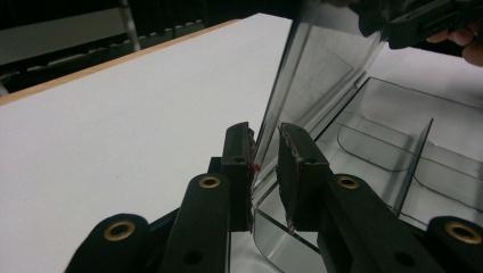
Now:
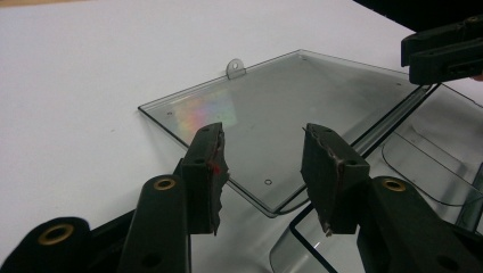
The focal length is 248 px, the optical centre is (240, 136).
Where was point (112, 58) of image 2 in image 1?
[104, 123]
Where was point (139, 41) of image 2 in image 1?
[123, 103]
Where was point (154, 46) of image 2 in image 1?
[136, 104]
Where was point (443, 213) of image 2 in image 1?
[396, 178]
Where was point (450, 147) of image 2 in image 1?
[397, 125]
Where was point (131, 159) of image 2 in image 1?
[136, 198]
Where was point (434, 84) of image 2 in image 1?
[362, 80]
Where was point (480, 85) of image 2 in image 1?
[417, 67]
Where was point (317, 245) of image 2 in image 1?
hidden
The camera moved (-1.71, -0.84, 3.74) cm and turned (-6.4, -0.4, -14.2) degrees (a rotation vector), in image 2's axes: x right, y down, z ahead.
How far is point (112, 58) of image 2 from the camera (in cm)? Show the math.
Match in image 1: (104, 123)
Lens distortion: small
Corrected for the turn = (104, 123) rotated by (6.4, 0.4, 14.2) degrees = (114, 62)
Parallax in y = 62 − 58 = 4 px, too small to triangulate
Depth ≈ 20.6 cm
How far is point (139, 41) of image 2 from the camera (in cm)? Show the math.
Match in image 1: (123, 103)
Lens distortion: small
Corrected for the turn = (123, 103) rotated by (6.4, 0.4, 14.2) degrees = (137, 46)
Parallax in y = 46 − 41 = 5 px, too small to triangulate
Depth ≈ 23.1 cm
